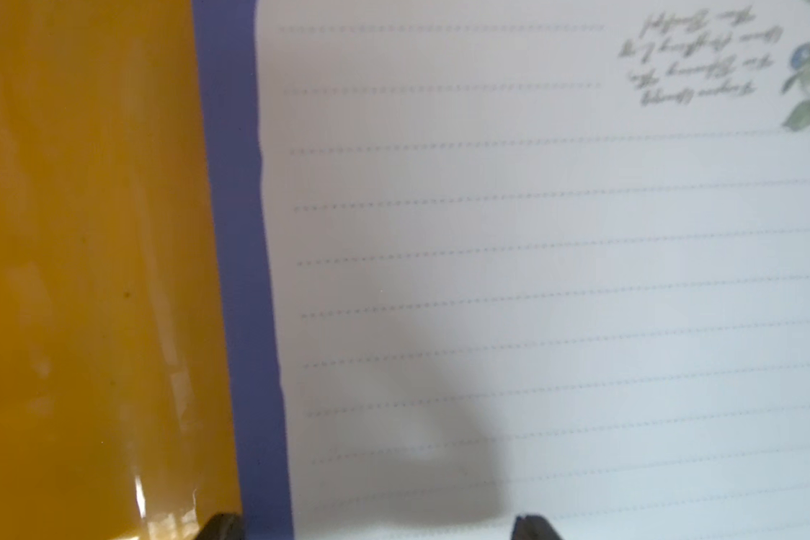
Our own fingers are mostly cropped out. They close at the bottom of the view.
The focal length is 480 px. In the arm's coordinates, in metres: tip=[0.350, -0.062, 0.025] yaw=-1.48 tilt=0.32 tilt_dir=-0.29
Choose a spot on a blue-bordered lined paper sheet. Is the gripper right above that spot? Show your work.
Blue-bordered lined paper sheet: at (632, 166)
Going straight down, the gripper lands at: (368, 511)
Offset right in the picture ≈ 0.049 m
Offset up in the picture ≈ 0.066 m
Picture right, in the arm's axes = (cos(yaw), sin(yaw)) = (cos(-1.48), sin(-1.48)) = (0.091, -0.996)
Picture up, in the arm's axes = (-sin(yaw), cos(yaw)) = (0.996, 0.091)
Move = offset right * picture right + offset up * picture up = 0.049 * (0.091, -0.996) + 0.066 * (0.996, 0.091) = (0.070, -0.043) m
Goal = tip + move = (0.350, -0.062) + (0.070, -0.043) = (0.420, -0.105) m
Distance to move = sqrt(0.070^2 + (-0.043)^2) = 0.082 m
Lined up (within 0.02 m)? 0.082 >= 0.02, so no
